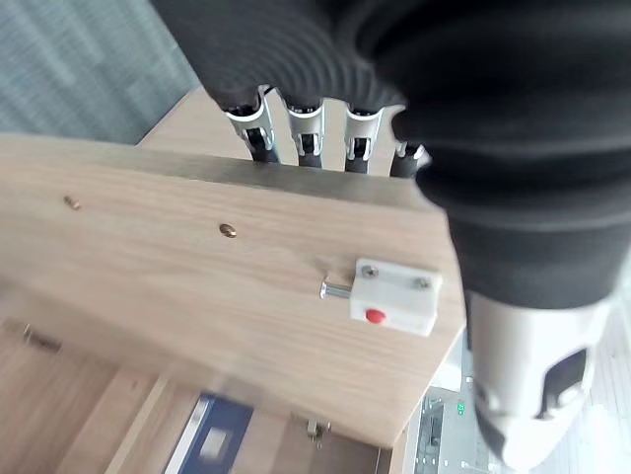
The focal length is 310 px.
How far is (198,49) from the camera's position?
7.6cm

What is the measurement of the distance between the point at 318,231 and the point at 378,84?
0.217 ft

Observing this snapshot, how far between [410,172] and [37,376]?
0.654 metres

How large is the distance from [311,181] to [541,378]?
9.6cm

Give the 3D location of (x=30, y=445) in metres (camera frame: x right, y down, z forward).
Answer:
(-0.466, 0.303, 0.486)

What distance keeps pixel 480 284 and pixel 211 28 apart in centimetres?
8.2

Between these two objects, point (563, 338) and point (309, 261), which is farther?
point (309, 261)

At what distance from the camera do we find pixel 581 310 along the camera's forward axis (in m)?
0.063

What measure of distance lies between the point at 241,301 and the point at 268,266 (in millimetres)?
56

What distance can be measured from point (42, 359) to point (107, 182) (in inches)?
21.13

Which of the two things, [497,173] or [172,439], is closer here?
[497,173]

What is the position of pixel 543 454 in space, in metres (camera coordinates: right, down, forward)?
(0.063, 0.057, 0.089)

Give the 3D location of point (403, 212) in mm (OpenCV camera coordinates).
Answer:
(29, -15, 108)

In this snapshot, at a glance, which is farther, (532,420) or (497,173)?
(532,420)

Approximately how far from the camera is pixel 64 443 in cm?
51.7

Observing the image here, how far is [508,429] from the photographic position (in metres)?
0.084

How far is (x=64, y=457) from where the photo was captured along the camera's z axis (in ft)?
1.684

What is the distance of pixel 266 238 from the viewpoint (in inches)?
5.63

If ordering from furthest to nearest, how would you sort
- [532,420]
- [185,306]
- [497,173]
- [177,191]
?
1. [185,306]
2. [177,191]
3. [532,420]
4. [497,173]

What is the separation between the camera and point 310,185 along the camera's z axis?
122mm

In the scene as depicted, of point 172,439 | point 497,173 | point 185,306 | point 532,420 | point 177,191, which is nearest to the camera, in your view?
point 497,173

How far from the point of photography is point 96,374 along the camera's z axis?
0.550 meters

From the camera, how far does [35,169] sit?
15.6 centimetres
